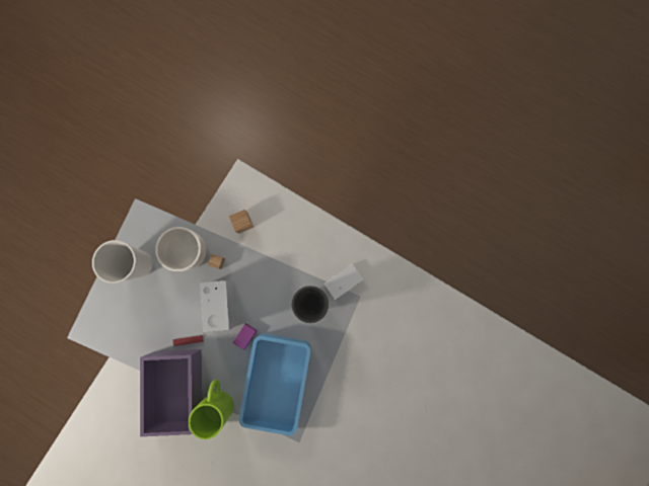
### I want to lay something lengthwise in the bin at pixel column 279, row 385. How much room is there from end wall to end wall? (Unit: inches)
Around 7 inches

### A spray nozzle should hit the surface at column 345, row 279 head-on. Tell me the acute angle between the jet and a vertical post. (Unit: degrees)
Around 0 degrees

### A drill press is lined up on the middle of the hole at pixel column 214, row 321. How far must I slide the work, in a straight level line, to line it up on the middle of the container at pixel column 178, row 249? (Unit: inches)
Around 7 inches

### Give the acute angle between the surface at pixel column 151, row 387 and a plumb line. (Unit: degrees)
Around 1 degree

